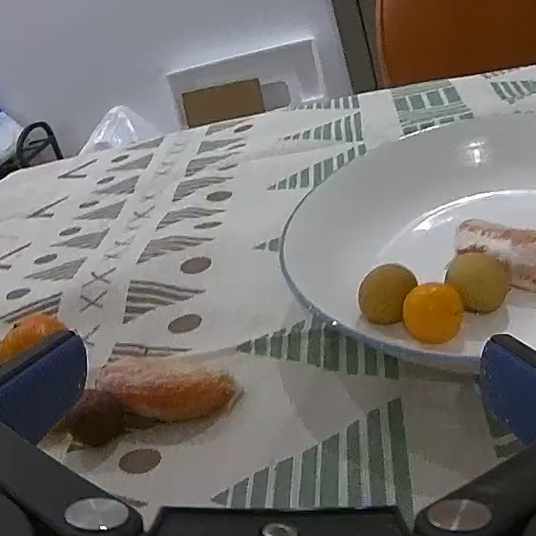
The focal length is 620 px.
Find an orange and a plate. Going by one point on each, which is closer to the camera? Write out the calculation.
Orange: at (434, 308), depth ≈ 24.1 cm
Plate: at (535, 170), depth ≈ 32.5 cm
Compare the depths: 24.1 < 32.5
Answer: orange
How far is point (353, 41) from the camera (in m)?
1.73
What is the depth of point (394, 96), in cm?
54.4
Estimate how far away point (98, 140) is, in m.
1.76
